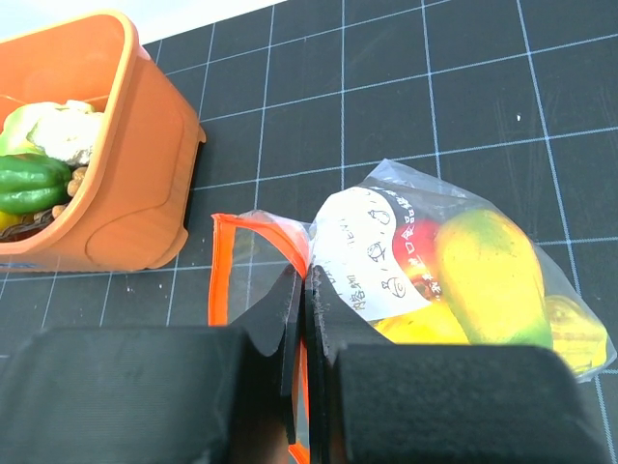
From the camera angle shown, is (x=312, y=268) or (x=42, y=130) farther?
(x=42, y=130)

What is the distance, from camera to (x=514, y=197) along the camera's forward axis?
14.21 inches

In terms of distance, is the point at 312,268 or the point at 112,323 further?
the point at 112,323

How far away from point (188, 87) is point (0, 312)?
42.6 cm

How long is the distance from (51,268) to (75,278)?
0.266ft

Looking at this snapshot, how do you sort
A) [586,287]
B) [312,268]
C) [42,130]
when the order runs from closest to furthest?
[312,268] → [586,287] → [42,130]

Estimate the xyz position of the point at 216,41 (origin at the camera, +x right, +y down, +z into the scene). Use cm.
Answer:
(-14.6, -29.6, 58.4)

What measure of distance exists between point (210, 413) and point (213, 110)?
0.551m

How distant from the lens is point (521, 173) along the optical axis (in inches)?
14.42

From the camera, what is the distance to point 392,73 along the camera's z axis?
0.455 m

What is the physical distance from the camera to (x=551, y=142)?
0.367m

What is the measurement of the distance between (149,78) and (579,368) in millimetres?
474

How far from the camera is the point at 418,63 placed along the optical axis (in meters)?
0.447

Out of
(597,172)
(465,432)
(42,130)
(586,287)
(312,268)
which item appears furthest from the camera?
(42,130)

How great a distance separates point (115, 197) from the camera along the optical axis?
0.357 meters

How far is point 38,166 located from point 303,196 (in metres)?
0.319

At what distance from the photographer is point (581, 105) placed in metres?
0.368

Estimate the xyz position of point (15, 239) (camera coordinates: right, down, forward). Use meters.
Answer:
(-0.369, 0.010, 0.468)

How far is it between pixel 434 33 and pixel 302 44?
0.174 metres

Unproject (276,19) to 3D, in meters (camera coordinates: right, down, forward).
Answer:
(-0.050, -0.312, 0.555)

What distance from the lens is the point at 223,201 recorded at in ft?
1.560

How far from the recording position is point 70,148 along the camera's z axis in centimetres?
46.3
